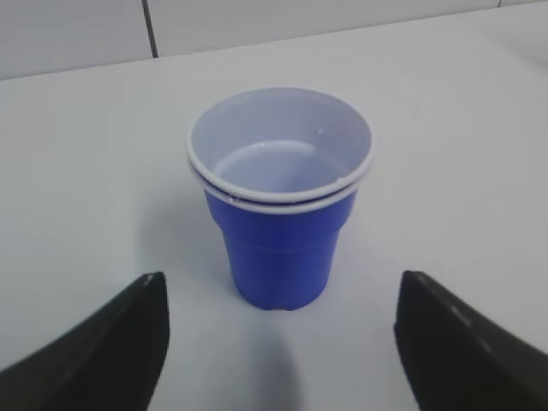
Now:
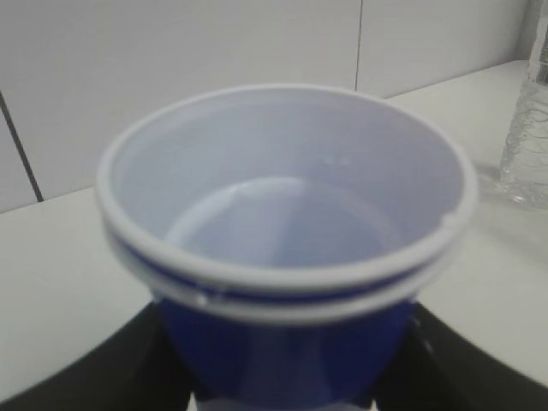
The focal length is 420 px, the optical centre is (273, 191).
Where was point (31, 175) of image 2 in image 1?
[148, 26]
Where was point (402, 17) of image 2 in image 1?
out of view
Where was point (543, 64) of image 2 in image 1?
out of view
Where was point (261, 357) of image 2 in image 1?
moved
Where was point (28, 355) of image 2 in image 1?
[142, 187]
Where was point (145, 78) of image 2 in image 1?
out of view
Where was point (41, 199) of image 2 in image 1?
[156, 55]
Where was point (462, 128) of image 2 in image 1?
out of view
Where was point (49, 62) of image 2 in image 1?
out of view
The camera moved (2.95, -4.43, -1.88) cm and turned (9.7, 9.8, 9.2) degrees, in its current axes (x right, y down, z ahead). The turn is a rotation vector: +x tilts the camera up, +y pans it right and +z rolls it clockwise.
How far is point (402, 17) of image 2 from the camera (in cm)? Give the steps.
In image 1: out of view, so can't triangulate
Depth ≈ 54.7 cm
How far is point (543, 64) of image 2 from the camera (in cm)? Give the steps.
In image 1: out of view, so can't triangulate
Depth ≈ 31.9 cm
